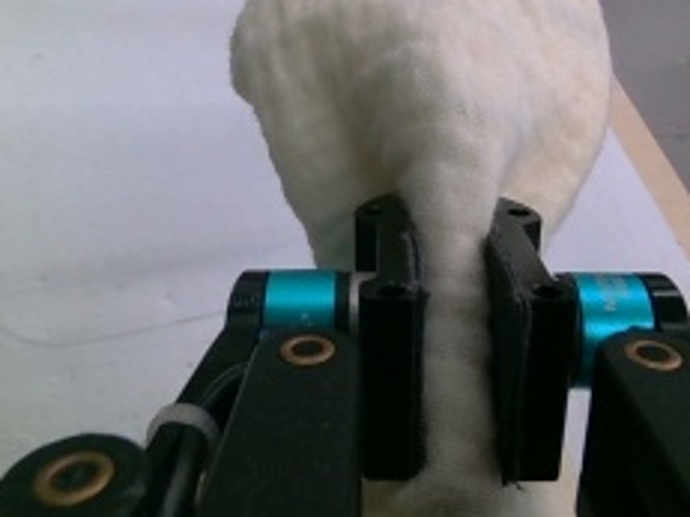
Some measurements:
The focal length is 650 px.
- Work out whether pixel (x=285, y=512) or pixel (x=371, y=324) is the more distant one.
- Pixel (x=371, y=324)
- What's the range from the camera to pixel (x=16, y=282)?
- Approximately 25.1 cm
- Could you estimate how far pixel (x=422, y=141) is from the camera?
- Approximately 9.6 cm
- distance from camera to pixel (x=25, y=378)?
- Approximately 23.8 cm
